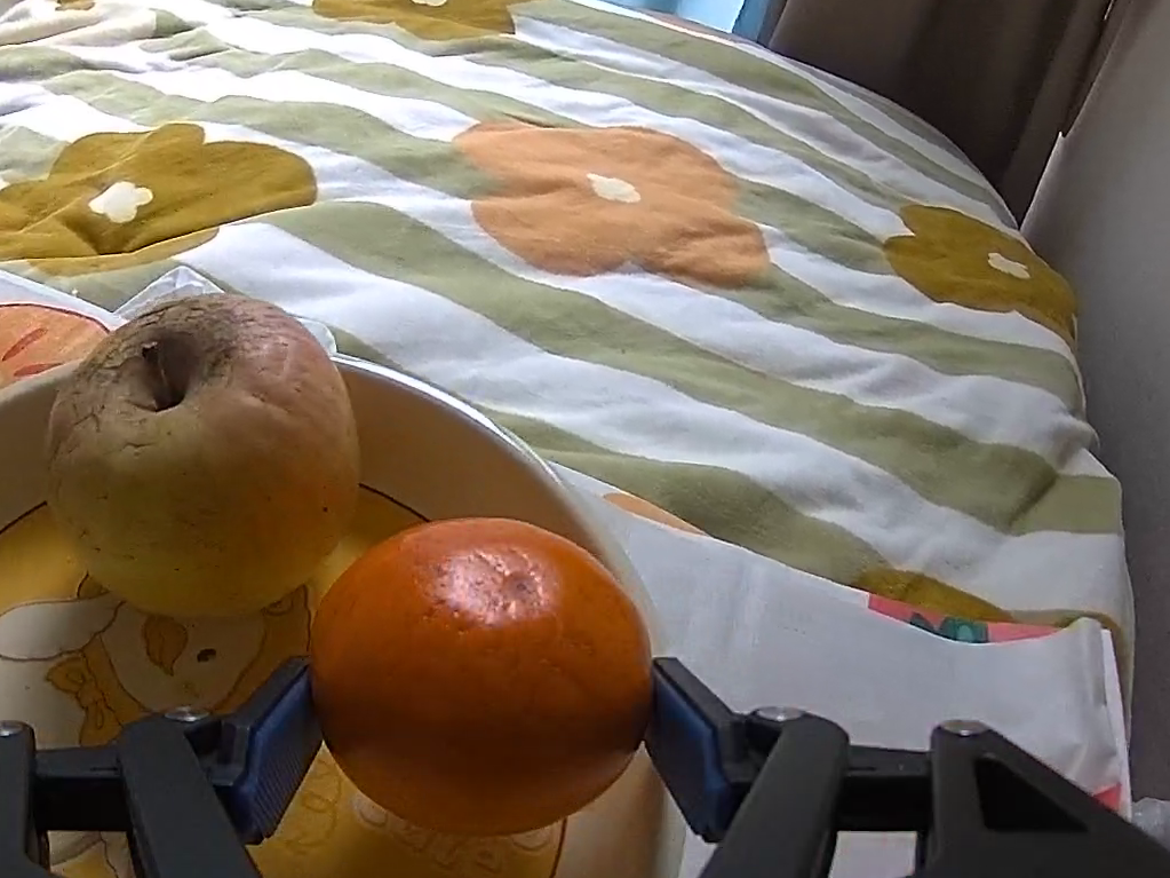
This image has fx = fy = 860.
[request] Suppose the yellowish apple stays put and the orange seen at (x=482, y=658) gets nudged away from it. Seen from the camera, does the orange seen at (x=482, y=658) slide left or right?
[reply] Right.
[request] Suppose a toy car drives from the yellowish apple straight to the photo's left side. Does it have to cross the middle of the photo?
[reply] No.
